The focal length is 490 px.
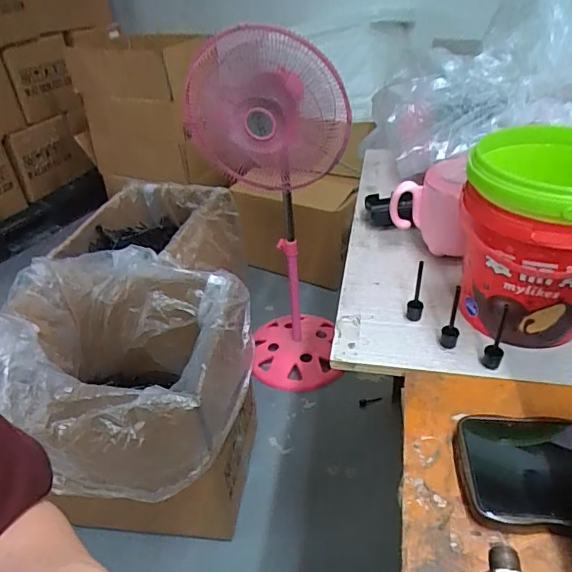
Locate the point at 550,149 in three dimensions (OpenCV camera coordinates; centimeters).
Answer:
(21.8, -11.2, 40.4)

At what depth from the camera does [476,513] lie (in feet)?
1.00

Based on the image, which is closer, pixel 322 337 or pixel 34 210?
pixel 322 337

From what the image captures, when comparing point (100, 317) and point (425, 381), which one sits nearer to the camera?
point (425, 381)

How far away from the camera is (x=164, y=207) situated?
1.40m

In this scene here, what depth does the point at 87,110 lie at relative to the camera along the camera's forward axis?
1848 millimetres

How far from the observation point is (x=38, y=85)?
2.12 metres

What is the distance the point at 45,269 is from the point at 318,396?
726mm

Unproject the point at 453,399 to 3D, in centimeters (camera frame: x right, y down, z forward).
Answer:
(13.1, 8.9, 38.4)

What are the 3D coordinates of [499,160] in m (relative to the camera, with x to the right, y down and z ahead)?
(0.184, -0.108, 0.424)

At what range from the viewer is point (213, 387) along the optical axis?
0.81 m

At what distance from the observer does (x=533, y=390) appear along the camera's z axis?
15.25 inches

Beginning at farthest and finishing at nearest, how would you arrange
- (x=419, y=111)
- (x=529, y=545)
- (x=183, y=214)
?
1. (x=183, y=214)
2. (x=419, y=111)
3. (x=529, y=545)

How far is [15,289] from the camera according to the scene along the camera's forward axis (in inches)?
39.78

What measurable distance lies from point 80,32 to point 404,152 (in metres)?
2.03

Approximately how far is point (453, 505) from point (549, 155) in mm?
287

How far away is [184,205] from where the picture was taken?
1.37 m

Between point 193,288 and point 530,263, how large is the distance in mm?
693

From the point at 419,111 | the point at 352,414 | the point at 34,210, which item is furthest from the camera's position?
the point at 34,210

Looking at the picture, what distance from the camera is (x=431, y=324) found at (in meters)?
0.46

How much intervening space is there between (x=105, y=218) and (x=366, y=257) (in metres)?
1.01

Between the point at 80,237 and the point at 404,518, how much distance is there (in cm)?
120.9

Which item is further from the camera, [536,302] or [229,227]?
[229,227]
